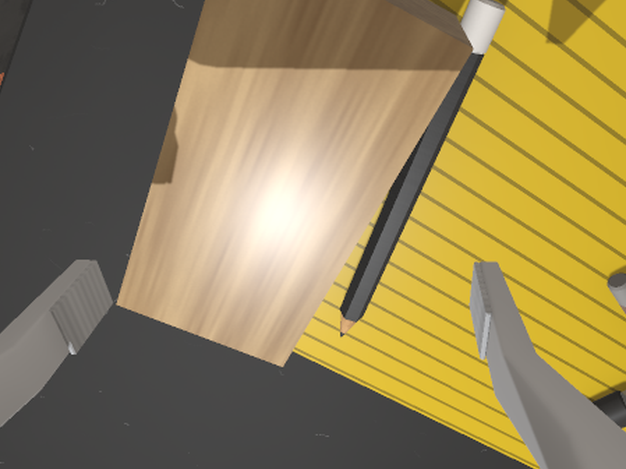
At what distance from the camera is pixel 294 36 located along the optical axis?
10.8 centimetres

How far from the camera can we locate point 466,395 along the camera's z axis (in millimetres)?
236

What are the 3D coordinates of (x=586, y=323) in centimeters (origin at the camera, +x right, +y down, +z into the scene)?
(12.0, 3.9, 19.8)

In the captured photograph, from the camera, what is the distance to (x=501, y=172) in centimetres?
16.5

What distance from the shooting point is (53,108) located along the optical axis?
18.6 cm

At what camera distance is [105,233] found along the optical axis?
217mm

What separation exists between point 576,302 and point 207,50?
17.5 centimetres

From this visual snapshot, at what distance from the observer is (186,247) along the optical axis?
0.150m

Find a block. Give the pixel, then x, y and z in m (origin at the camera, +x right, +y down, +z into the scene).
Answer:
(283, 136), at (-0.007, -0.026, 0.123)

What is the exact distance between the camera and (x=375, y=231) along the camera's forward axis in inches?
7.12

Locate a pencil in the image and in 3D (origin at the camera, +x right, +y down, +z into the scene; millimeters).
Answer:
(418, 165), at (37, -24, 159)

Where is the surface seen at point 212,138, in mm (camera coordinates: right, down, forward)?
(-26, -26, 127)

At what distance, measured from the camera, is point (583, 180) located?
6.35 inches
